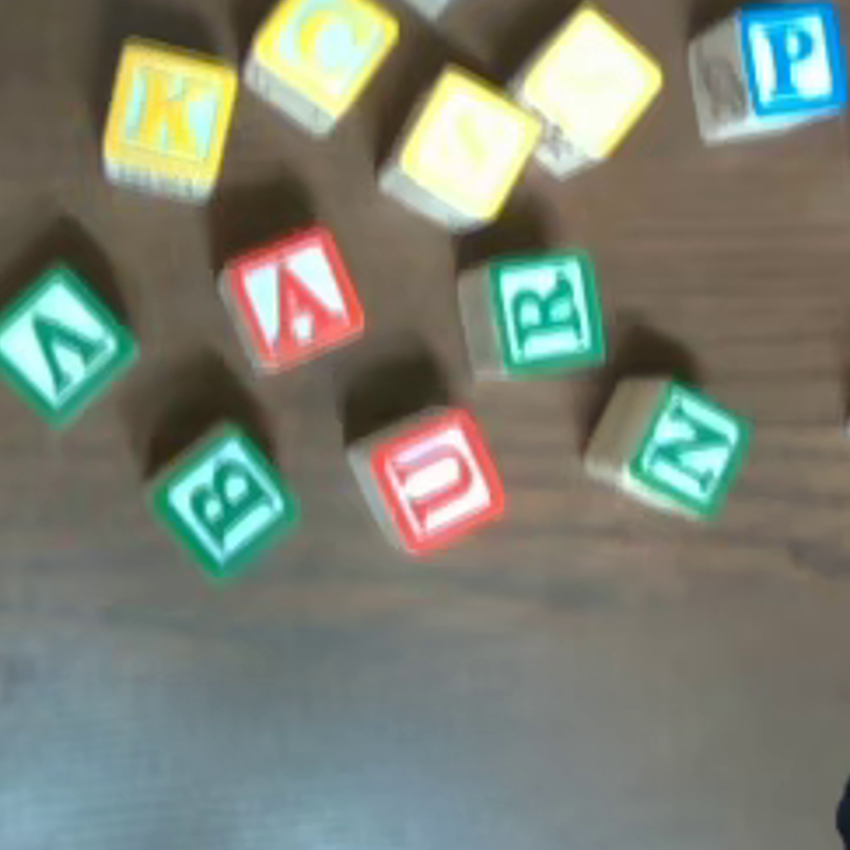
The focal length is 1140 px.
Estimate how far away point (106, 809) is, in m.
0.32
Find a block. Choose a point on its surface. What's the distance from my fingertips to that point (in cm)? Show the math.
Where the fingertips would meet: at (278, 799), depth ≈ 9.5 cm
Block: at (323, 43), depth ≈ 29.8 cm
Forward = object depth - fingertip depth = 29.8 - 9.5 = 20.3 cm
Right of the fingertips ≈ 1.0 cm
Down from the fingertips ≈ -12.6 cm
Total distance = √(forward² + right² + down²) = √(20.3² + 1.0² + (-12.6)²) = 23.9 cm
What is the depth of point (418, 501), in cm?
30.3
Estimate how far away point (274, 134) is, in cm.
32.7
